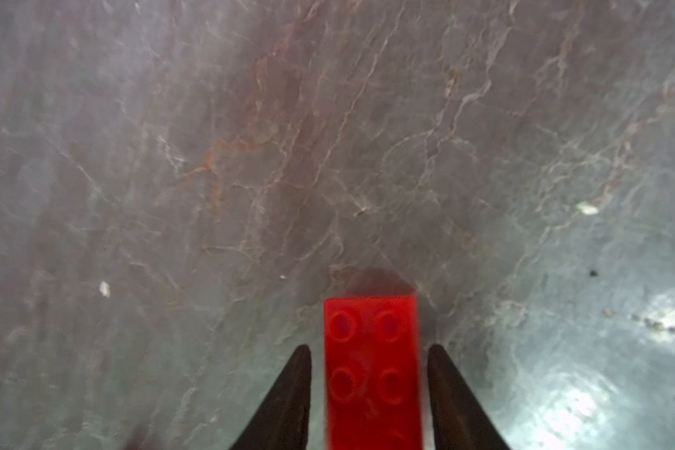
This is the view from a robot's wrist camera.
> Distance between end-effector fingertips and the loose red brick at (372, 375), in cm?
About 0.4 cm.
